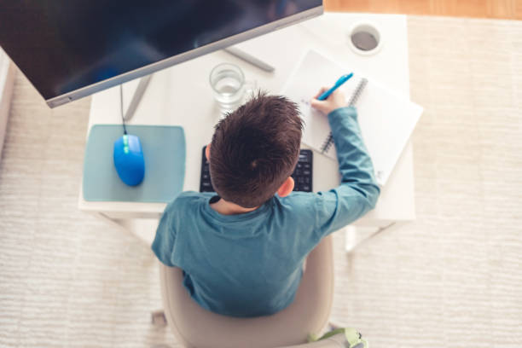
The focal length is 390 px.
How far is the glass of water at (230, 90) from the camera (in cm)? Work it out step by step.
Opposite edges: (218, 110), (256, 82)
Actual span: about 11.1 cm
Span in the image = sqrt((256 - 218)^2 + (110 - 82)^2) = 47 px
Distance from the camera = focal length * actual span / span in the image = 390 * 11.1 / 47 = 92.1 cm
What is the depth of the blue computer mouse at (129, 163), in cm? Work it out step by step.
Opposite edges: (125, 134), (132, 186)
Actual span: about 11.7 cm
Span in the image = sqrt((132 - 125)^2 + (186 - 134)^2) = 52 px
Distance from the camera = focal length * actual span / span in the image = 390 * 11.7 / 52 = 87.8 cm
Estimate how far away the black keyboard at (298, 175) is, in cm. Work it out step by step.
Opposite edges: (200, 169), (312, 171)
Actual span: about 25.7 cm
Span in the image = sqrt((312 - 200)^2 + (171 - 169)^2) = 112 px
Distance from the camera = focal length * actual span / span in the image = 390 * 25.7 / 112 = 89.5 cm
